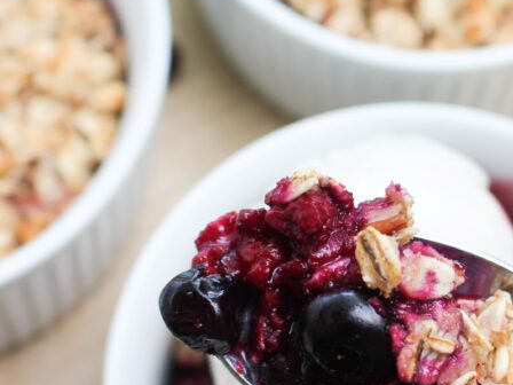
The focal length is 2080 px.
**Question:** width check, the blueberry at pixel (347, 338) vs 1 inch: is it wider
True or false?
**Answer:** false

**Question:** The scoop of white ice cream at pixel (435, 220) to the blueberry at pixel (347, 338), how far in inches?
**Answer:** 1.8

